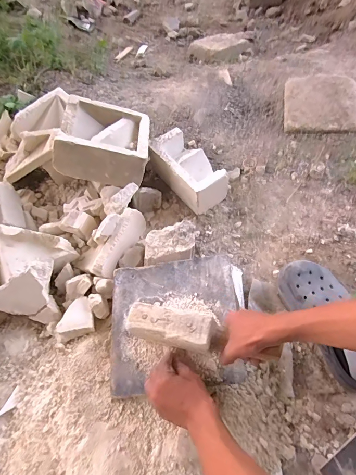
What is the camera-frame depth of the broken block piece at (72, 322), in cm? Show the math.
Edges: (54, 330), (93, 315)
True span across the line of sight ~ 8.5 cm
Span in pixels = sqrt((93 - 54)**2 + (330 - 315)**2) = 42 px
Focal length ~ 320 px
Depth = focal length * true span / span in pixels = 320 * 8.5 / 42 = 64.8 cm
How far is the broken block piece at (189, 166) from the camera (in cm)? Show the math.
Edges: (154, 138), (219, 202)
True span across the line of sight ~ 23.7 cm
Span in pixels = sqrt((219 - 154)**2 + (202 - 138)**2) = 91 px
Depth = focal length * true span / span in pixels = 320 * 23.7 / 91 = 83.3 cm
